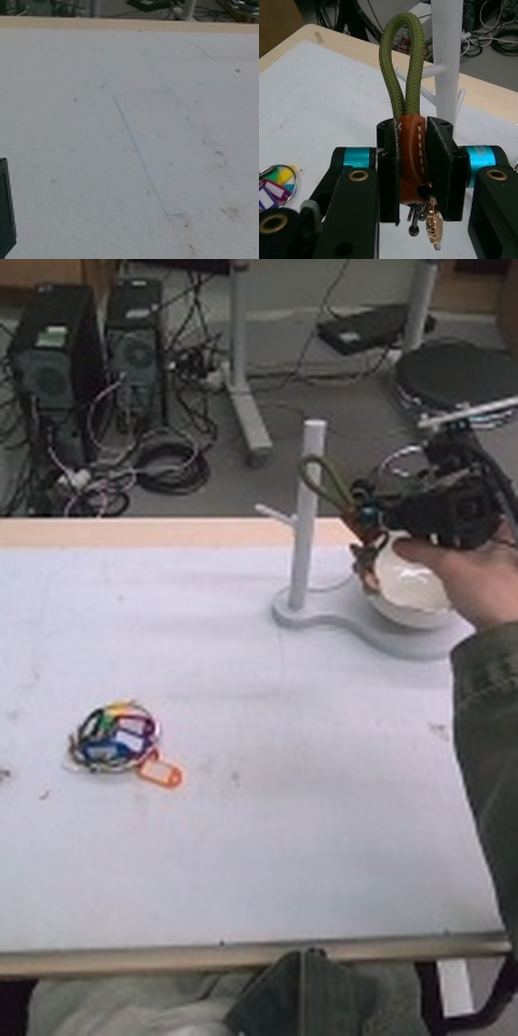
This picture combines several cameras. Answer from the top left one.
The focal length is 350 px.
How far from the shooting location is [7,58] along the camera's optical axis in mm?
330

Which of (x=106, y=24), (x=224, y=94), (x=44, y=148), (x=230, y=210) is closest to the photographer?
(x=230, y=210)

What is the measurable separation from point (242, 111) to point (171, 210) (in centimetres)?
13.9

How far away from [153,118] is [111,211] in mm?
102

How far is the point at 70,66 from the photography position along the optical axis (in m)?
0.332

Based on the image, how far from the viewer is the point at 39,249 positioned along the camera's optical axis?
0.181 meters

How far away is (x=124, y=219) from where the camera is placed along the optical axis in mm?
203

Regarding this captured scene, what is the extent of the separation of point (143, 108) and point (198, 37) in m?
0.175

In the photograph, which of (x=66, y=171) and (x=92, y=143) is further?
(x=92, y=143)

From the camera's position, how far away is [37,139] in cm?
24.9

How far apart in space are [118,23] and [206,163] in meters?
0.268

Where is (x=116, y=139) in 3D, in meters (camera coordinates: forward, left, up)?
(0.259, 0.009, -0.007)

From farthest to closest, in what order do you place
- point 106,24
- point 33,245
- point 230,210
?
point 106,24 → point 230,210 → point 33,245

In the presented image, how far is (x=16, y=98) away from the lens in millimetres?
283

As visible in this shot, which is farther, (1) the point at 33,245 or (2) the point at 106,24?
(2) the point at 106,24

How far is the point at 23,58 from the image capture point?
33.4 cm

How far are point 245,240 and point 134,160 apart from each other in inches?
3.55

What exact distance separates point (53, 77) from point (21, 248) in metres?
0.171

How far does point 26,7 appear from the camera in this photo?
1588mm

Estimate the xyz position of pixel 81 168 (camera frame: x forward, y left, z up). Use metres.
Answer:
(0.232, 0.032, -0.026)

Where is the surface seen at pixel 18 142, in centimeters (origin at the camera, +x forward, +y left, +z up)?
(24.4, 7.6, -0.9)

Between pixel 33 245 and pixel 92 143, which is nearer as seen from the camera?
pixel 33 245

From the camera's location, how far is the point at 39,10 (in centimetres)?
160.3
